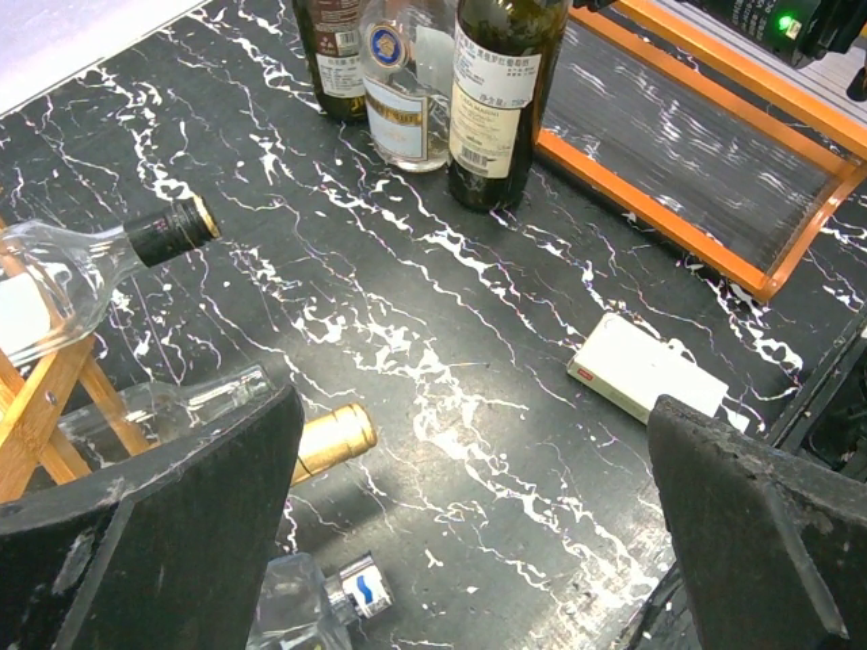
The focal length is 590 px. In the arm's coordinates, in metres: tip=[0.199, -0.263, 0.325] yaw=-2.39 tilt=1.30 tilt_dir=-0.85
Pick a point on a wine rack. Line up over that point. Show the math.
Wine rack: pixel (18, 434)
Going straight down, the gripper lands at: (438, 526)
Error right in the picture ≈ -0.190 m
Error up in the picture ≈ 0.018 m
Picture right, in the arm's axes = (cos(yaw), sin(yaw)) = (cos(-2.39), sin(-2.39)) = (-0.731, -0.683)
Picture up, in the arm's axes = (-sin(yaw), cos(yaw)) = (0.683, -0.731)
Move = error right × picture right + error up × picture up = -0.190 × (-0.731, -0.683) + 0.018 × (0.683, -0.731) = (0.151, 0.117) m
Goal = tip + move = (0.199, -0.263) + (0.151, 0.117) = (0.350, -0.146) m
Distance to move = √(0.151² + 0.117²) = 0.191 m
Lined up already (within 0.02 m)? 0.191 ≥ 0.02, so no
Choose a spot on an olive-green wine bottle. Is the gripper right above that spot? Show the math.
Olive-green wine bottle: pixel (508, 33)
Going straight down, the gripper lands at: (438, 526)
Error right in the picture ≈ 0.031 m
Error up in the picture ≈ 0.278 m
Picture right, in the arm's axes = (cos(yaw), sin(yaw)) = (cos(-2.39), sin(-2.39)) = (-0.731, -0.683)
Picture up, in the arm's axes = (-sin(yaw), cos(yaw)) = (0.683, -0.731)
Move = error right × picture right + error up × picture up = 0.031 × (-0.731, -0.683) + 0.278 × (0.683, -0.731) = (0.167, -0.224) m
Goal = tip + move = (0.199, -0.263) + (0.167, -0.224) = (0.366, -0.487) m
Distance to move = √(0.167² + (-0.224)²) = 0.279 m
Lined up (within 0.02 m)? 0.279 ≥ 0.02, so no
